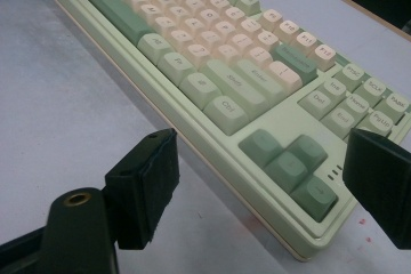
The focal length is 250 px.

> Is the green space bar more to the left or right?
left
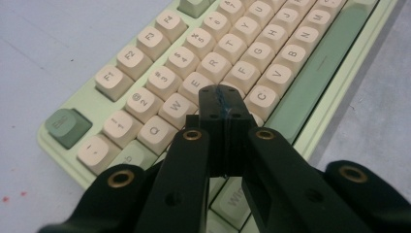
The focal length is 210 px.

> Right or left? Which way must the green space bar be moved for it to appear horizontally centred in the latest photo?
left
